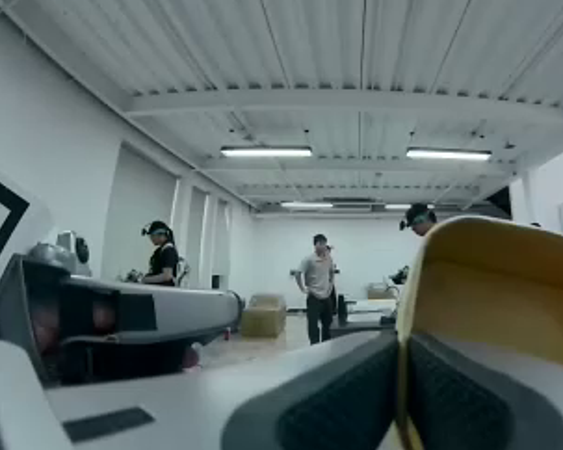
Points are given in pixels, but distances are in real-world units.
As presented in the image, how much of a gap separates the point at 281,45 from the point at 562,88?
2815 millimetres

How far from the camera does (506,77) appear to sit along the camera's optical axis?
70.04 inches

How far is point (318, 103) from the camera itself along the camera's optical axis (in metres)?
2.586

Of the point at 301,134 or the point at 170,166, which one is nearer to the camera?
the point at 301,134

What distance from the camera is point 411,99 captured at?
2369 mm

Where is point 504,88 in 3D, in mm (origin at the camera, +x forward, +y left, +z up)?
(1929, -2072, 1361)

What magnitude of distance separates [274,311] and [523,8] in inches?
192.60

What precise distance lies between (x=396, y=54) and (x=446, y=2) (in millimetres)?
645

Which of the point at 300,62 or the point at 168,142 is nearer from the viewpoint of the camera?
the point at 300,62

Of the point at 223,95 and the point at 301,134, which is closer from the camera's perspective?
the point at 223,95

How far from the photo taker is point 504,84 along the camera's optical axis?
1.888 metres

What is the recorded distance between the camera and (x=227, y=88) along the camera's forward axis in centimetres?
285.3

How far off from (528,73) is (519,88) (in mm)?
244

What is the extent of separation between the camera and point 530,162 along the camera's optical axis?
9.772 feet

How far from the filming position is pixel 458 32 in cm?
151.8

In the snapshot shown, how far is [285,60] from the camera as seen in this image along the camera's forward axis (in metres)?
2.293

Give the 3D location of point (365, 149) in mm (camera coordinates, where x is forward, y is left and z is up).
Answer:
(3859, -1157, 1092)
